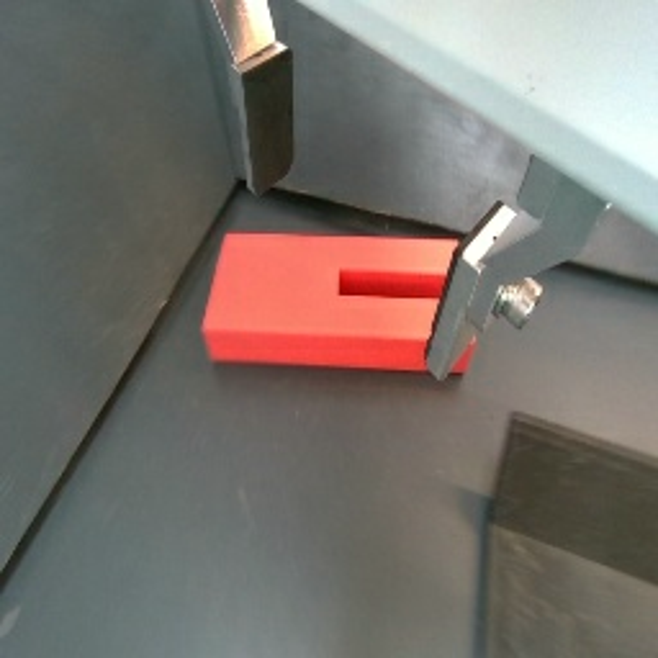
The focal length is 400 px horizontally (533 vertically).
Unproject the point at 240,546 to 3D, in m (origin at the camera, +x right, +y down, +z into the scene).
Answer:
(-0.039, 0.077, 0.191)

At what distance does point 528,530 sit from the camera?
0.183 meters

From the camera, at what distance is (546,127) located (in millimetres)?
63

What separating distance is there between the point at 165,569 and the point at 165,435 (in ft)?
0.178

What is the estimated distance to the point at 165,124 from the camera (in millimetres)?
279

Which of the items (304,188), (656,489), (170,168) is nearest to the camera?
(656,489)

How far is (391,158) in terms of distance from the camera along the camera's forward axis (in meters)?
0.288

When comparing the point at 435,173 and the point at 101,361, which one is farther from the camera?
the point at 435,173

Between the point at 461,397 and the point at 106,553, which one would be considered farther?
the point at 461,397

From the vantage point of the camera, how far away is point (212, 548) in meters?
0.191

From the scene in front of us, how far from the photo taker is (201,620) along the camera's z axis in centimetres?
17.6

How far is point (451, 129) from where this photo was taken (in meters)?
0.278

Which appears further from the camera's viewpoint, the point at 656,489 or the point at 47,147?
the point at 47,147

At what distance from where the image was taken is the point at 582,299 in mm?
261

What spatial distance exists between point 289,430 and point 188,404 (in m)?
0.059

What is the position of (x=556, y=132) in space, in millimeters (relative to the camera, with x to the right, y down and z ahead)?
(37, -24, 63)

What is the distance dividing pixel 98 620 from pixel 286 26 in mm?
304

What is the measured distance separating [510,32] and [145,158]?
25.2 cm

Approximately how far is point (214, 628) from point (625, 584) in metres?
0.179

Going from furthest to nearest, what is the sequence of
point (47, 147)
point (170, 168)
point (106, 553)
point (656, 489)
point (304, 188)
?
1. point (304, 188)
2. point (170, 168)
3. point (47, 147)
4. point (106, 553)
5. point (656, 489)

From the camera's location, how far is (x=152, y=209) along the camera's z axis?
0.262 m

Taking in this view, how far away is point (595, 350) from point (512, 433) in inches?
4.11

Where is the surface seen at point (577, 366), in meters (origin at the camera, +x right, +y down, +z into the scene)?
(0.151, 0.015, 0.236)
